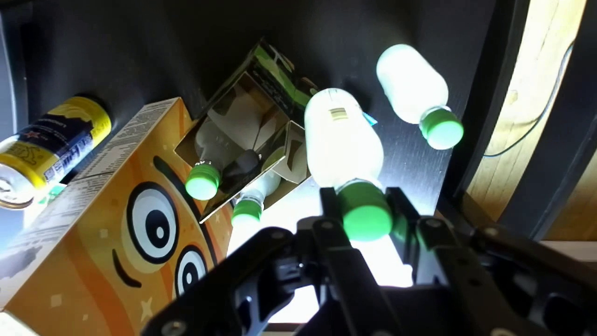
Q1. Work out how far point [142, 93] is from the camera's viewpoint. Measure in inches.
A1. about 16.0in

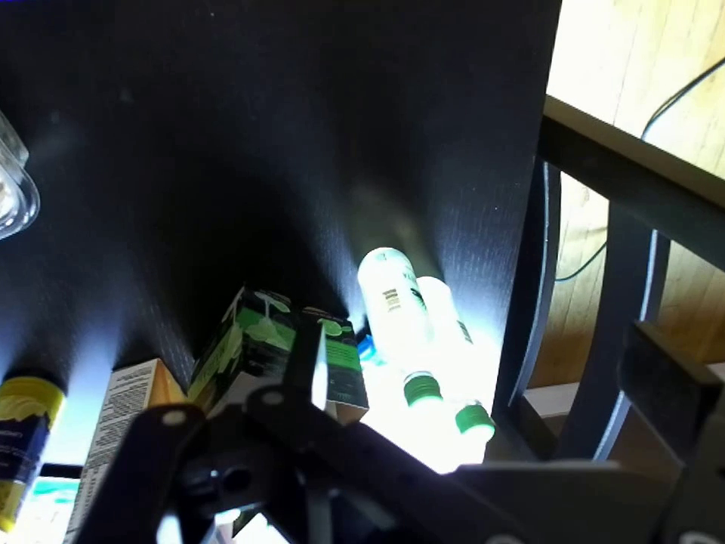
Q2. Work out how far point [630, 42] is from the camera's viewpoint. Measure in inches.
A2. about 48.0in

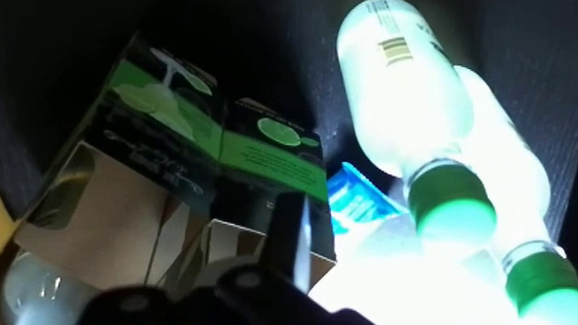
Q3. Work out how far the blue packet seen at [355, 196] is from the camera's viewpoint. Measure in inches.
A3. about 14.6in

